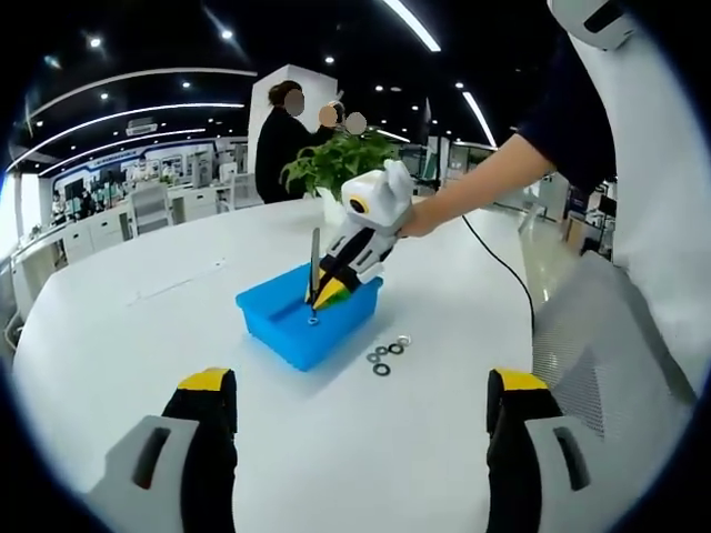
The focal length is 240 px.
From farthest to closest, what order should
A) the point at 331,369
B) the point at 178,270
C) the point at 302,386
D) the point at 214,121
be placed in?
the point at 214,121 > the point at 178,270 > the point at 331,369 > the point at 302,386

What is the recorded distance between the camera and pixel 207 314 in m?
0.296

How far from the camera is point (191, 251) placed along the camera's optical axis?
0.513 metres

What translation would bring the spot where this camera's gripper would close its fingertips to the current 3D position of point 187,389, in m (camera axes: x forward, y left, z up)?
(-0.051, 0.072, 0.010)

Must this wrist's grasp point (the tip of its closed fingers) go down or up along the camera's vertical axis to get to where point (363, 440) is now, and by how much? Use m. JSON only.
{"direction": "down", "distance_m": 0.090}

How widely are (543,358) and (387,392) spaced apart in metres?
0.258

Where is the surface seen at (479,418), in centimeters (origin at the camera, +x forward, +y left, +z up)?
(17.3, -11.8, -14.9)

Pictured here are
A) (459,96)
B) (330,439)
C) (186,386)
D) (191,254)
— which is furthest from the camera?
(459,96)

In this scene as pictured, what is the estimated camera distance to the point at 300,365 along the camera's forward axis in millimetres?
221

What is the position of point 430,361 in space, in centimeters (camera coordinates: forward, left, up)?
(25.2, -8.3, -11.2)

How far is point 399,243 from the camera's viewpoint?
64.8cm

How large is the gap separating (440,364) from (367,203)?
0.674 feet

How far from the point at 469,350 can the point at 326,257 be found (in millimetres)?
226

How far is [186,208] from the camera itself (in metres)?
1.967

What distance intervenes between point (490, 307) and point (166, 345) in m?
0.510

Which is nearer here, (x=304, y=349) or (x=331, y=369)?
(x=304, y=349)

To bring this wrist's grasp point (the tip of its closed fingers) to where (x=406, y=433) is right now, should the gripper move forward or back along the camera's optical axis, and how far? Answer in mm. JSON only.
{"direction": "forward", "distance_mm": 51}

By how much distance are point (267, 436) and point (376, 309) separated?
0.785ft

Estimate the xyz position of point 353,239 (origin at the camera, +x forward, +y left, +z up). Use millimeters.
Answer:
(311, 8, 37)

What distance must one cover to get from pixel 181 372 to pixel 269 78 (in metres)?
4.043

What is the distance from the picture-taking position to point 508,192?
0.895ft

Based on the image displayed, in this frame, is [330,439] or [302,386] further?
[302,386]

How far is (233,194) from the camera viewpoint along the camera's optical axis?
7.610ft

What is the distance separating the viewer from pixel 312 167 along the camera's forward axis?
69.6 cm

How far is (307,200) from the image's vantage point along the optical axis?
1.299m

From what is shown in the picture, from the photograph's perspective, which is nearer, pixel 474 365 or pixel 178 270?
pixel 474 365

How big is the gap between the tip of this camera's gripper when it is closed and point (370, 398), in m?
0.113
